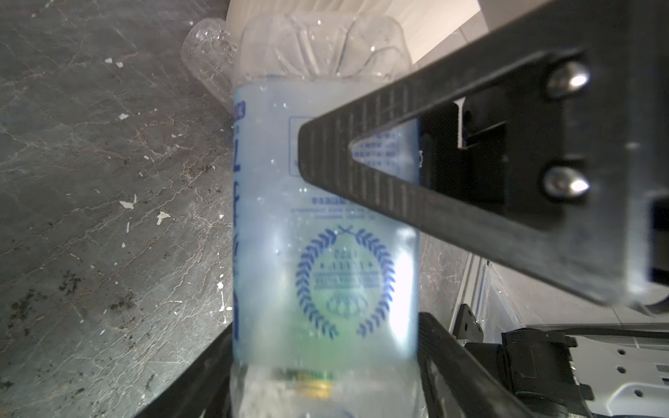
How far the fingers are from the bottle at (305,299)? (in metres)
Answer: 0.035 m.
